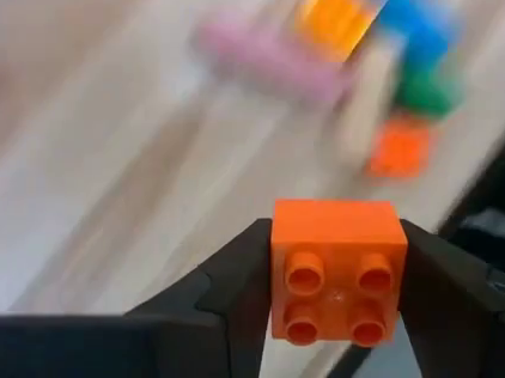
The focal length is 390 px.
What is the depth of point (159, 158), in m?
0.20
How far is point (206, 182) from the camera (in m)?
0.21
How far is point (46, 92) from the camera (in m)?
0.17
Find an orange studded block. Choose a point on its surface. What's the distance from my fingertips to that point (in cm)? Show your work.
Where the fingertips would meet: at (333, 234), depth: about 11.0 cm
Orange studded block: at (338, 239), depth: about 8.6 cm
Ahead = object depth - fingertip depth = 8.6 - 11.0 = -2.4 cm
Right of the fingertips: about -0.1 cm
Down from the fingertips: about -0.3 cm
Distance = sqrt(ahead^2 + right^2 + down^2) = sqrt((-2.4)^2 + (-0.1)^2 + (-0.3)^2) = 2.4 cm
